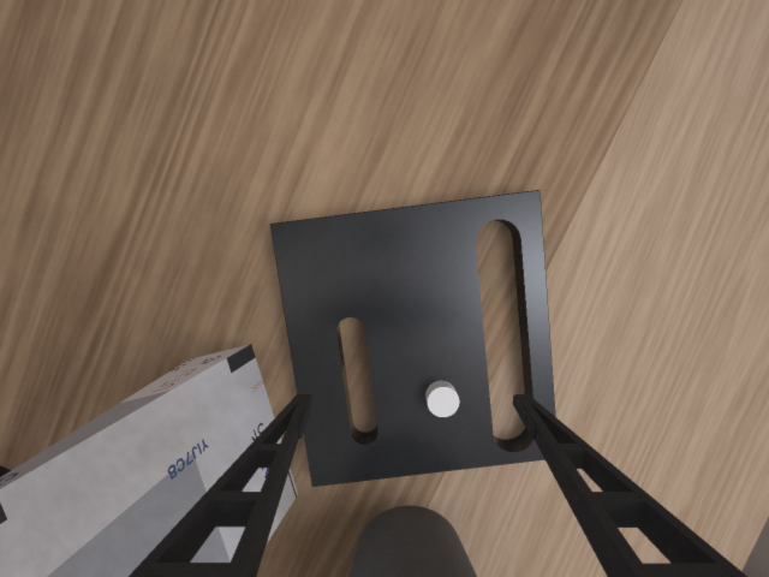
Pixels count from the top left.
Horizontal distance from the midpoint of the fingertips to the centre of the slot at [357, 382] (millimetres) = 31 mm
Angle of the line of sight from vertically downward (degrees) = 7 deg
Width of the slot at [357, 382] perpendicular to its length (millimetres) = 15 mm
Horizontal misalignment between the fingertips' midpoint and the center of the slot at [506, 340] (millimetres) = 55 mm
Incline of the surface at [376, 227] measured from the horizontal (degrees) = 0 deg
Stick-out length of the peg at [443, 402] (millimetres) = 9 mm
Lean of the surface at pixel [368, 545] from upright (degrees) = 9 deg
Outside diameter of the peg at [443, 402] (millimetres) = 16 mm
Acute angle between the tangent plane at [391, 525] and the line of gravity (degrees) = 9 deg
